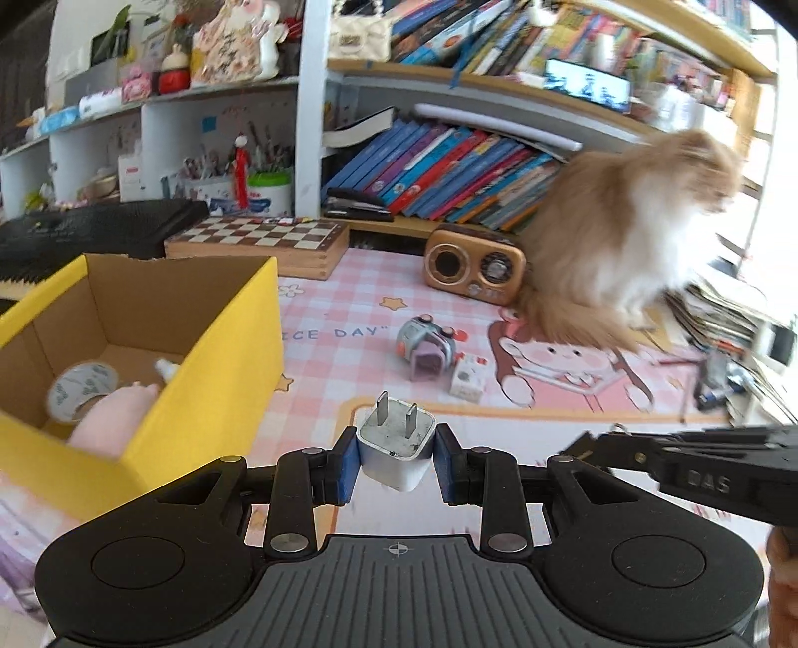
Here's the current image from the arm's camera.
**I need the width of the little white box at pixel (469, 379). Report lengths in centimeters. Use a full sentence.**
Side to side, the width of the little white box at pixel (469, 379) is about 3.6 centimeters.

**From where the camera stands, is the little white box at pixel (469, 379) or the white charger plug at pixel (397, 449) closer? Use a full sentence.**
Of the little white box at pixel (469, 379) and the white charger plug at pixel (397, 449), the lower depth value goes to the white charger plug.

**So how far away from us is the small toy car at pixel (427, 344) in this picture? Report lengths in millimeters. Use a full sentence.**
The camera is separated from the small toy car at pixel (427, 344) by 360 millimeters.

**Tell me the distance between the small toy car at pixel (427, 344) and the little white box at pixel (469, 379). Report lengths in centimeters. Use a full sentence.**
The real-world distance between the small toy car at pixel (427, 344) and the little white box at pixel (469, 379) is approximately 5.3 centimeters.

